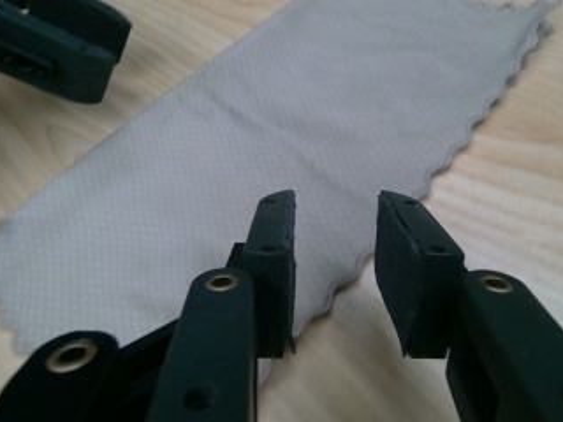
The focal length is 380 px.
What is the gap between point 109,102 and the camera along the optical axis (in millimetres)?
201

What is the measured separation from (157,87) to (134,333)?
5.04 inches

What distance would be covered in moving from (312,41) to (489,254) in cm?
13.9

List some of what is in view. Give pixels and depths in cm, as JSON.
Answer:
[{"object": "cloth", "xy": [285, 123], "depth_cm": 16.9}]

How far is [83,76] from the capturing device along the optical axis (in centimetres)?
18.0

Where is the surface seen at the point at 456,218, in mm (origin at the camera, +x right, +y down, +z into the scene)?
(62, 3, 131)

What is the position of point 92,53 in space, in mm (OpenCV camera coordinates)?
(-85, -71, 176)

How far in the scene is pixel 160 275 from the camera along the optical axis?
14.1cm

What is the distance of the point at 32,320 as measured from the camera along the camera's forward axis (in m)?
0.142

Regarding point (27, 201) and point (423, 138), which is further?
point (27, 201)

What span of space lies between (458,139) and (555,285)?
6.4 centimetres

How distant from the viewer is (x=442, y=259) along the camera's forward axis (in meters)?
0.068

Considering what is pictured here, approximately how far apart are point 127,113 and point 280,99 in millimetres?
78

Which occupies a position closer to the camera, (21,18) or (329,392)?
(329,392)

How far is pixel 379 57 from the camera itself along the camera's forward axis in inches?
7.18

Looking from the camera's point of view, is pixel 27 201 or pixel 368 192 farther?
pixel 27 201

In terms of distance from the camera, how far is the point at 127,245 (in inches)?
5.97

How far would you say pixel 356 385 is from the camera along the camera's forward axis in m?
0.111
